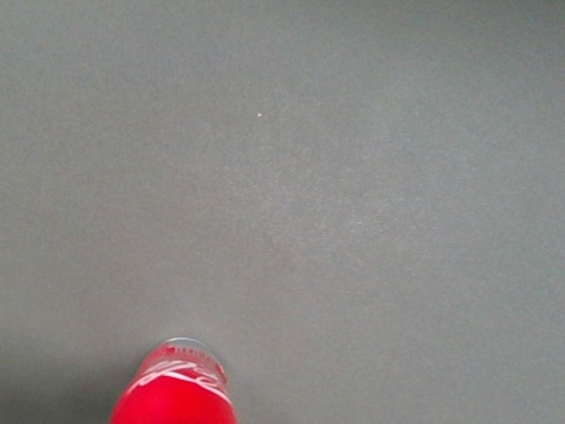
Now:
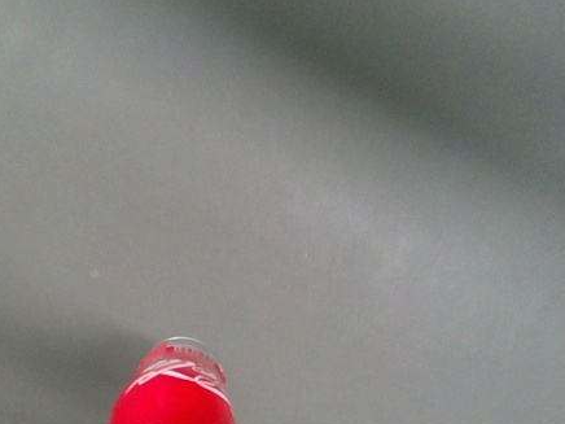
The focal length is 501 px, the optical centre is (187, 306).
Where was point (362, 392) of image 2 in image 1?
[368, 302]
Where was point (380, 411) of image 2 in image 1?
[397, 328]
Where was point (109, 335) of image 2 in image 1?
out of view
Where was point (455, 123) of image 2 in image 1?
out of view
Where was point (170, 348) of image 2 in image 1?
moved
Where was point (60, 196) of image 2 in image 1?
out of view
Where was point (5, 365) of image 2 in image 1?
out of view
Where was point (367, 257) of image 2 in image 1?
[352, 96]
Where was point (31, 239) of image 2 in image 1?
out of view
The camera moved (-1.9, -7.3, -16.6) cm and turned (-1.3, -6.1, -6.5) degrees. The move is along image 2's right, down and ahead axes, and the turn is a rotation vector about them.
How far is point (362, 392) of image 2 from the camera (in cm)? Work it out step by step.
In image 1: (368, 302)
Lens distortion: small
Corrected for the turn = (368, 302) rotated by (1.3, 6.1, 6.5) degrees = (431, 315)
Parallax in y = 315 − 392 = -77 px
Pixels from centre = 315 − 306 = 9 px
Depth = (focal length × move down − pixels from centre × move ahead) ÷ parallax = (501 × (-7.3) − 9 × (-16.6)) ÷ (-77) = (-3657.3 − (-149.4)) ÷ (-77) = -3507.9 ÷ (-77) = 45.6 cm
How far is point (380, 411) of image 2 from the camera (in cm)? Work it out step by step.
In image 1: (397, 328)
Lens distortion: small
Corrected for the turn = (397, 328) rotated by (1.3, 6.1, 6.5) degrees = (459, 345)
Parallax in x = 459 − 380 = 79 px
Pixels from centre = 459 − 187 = 272 px
Depth = (focal length × move right − pixels from centre × move ahead) ÷ parallax = (501 × (-1.9) − 272 × (-16.6)) ÷ 79 = (-951.9 − (-4515.2)) ÷ 79 = 3563.3 ÷ 79 = 45.1 cm
